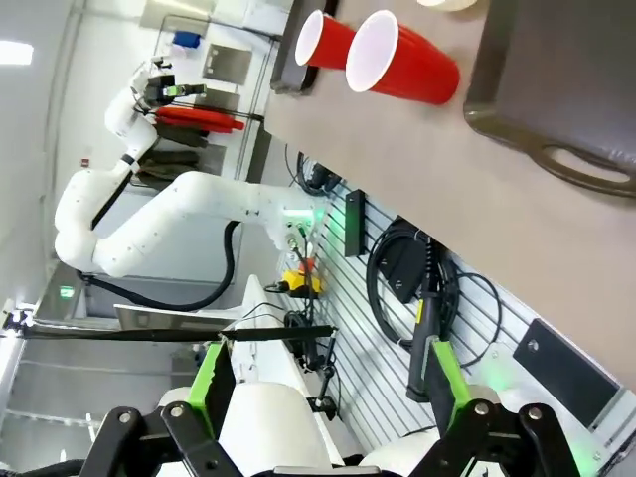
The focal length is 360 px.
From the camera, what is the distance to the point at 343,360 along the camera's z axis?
2.702ft

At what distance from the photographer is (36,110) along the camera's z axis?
2.484 metres

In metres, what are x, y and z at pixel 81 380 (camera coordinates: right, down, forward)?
(-2.315, 1.284, 2.760)

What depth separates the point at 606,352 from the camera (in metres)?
0.208

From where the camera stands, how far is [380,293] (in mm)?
716

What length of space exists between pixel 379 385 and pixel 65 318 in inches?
156.51

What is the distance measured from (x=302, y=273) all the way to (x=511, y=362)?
0.608 m

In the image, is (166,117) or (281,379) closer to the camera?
(281,379)

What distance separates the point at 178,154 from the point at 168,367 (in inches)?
90.58

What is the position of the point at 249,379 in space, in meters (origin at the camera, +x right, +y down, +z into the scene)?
(-0.259, 0.470, 1.204)

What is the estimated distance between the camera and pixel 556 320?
0.836 feet

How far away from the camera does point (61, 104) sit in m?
2.895

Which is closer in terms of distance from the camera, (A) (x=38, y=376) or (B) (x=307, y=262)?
(B) (x=307, y=262)

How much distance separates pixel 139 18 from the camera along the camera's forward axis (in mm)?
2851

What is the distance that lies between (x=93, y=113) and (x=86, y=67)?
1.741 ft

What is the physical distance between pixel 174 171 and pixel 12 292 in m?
2.284

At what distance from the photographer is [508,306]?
1.479ft

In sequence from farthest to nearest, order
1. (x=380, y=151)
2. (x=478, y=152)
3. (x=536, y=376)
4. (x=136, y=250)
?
(x=136, y=250) > (x=380, y=151) > (x=536, y=376) > (x=478, y=152)

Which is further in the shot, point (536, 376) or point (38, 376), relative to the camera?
point (38, 376)

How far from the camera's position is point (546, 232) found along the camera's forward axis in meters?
0.271

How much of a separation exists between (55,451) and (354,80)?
3.549m

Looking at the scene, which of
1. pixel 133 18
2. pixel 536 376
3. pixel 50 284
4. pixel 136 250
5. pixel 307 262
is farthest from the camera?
pixel 50 284

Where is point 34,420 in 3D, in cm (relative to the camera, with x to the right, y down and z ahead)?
(-256.7, 155.1, 218.5)
